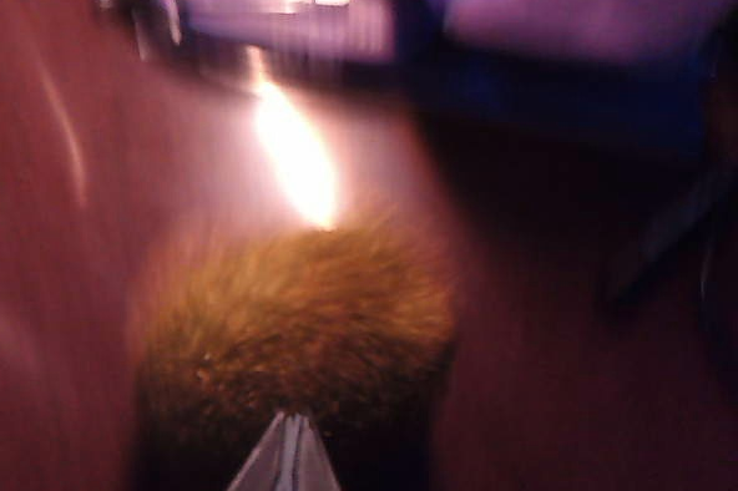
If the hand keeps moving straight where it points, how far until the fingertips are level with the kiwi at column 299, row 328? 52 mm
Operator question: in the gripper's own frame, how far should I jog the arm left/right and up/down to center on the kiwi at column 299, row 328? left 5 mm, down 30 mm
